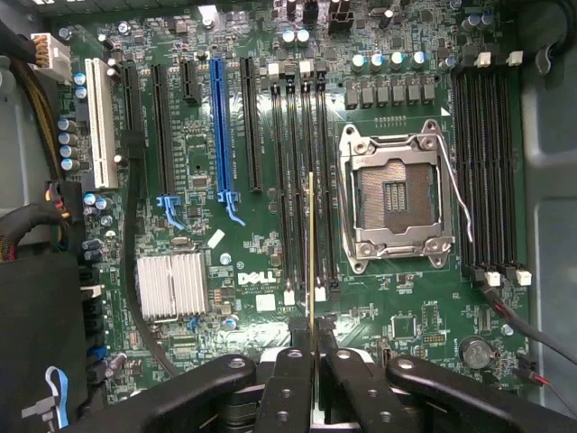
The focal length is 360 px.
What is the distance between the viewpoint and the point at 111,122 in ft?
0.802

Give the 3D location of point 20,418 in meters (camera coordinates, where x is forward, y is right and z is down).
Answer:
(0.176, -0.133, 0.098)

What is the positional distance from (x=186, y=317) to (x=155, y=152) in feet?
0.389

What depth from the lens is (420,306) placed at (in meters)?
0.251

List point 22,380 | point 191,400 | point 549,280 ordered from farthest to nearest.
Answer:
1. point 549,280
2. point 22,380
3. point 191,400

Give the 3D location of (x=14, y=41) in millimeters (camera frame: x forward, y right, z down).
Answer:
(193, -149, -98)

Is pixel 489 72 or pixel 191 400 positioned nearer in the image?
pixel 191 400

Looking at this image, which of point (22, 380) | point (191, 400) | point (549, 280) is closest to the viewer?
point (191, 400)

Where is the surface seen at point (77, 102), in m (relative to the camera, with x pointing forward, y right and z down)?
(0.245, -0.147, -0.083)

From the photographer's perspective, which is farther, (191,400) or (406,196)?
(406,196)

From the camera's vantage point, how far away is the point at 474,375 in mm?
252

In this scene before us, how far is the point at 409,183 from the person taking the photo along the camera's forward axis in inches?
9.63

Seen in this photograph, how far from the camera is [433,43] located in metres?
0.244

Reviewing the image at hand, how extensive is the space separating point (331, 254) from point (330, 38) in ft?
0.493

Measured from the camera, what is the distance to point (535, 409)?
0.257ft

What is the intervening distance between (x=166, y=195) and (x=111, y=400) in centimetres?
15.7

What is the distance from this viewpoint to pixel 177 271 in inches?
9.63

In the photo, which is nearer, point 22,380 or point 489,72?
point 22,380

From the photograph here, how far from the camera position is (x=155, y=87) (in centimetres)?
23.9

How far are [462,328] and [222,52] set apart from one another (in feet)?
0.850

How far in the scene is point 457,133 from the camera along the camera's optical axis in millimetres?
242

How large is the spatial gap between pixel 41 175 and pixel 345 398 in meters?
0.248

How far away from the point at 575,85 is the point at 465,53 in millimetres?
68
